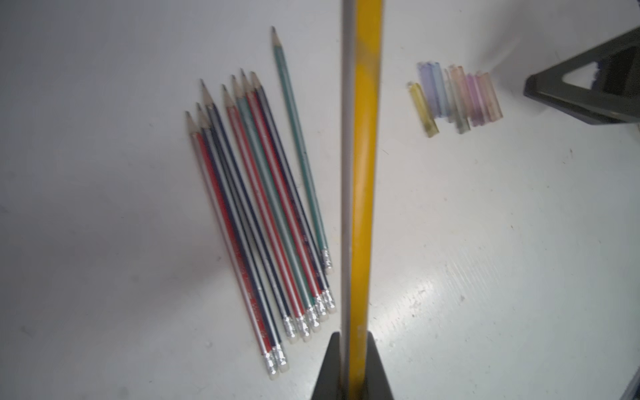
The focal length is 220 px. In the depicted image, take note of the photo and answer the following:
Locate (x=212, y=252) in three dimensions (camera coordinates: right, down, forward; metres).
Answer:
(-0.091, 0.026, 0.161)

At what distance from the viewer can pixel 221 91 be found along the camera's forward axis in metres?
0.170

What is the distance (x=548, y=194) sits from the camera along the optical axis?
26.6cm

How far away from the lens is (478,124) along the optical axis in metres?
0.239

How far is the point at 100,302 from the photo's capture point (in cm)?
14.1

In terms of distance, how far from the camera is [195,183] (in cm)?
16.0

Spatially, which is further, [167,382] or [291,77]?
[291,77]

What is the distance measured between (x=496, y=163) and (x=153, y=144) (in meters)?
0.312

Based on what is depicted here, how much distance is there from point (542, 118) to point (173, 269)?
1.320 ft

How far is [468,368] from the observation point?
218mm

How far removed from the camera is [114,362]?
142 mm

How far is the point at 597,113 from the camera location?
0.183 metres

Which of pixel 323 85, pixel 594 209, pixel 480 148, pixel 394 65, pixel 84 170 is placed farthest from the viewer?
pixel 594 209

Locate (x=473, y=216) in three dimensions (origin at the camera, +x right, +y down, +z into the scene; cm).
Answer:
(13.7, 0.1, 23.1)

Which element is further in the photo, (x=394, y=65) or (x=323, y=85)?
(x=394, y=65)

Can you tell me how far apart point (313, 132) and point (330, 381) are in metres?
0.165

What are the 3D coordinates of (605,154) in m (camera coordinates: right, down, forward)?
(0.358, -0.080, 0.302)

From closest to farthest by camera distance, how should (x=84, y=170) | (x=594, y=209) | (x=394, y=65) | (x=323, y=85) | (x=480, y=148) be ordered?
1. (x=84, y=170)
2. (x=323, y=85)
3. (x=394, y=65)
4. (x=480, y=148)
5. (x=594, y=209)

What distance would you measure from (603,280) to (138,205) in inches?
19.79

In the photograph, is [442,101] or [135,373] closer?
[135,373]

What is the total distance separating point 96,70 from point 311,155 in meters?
0.149

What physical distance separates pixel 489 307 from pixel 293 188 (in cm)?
22.4

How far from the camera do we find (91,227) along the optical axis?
0.142 metres
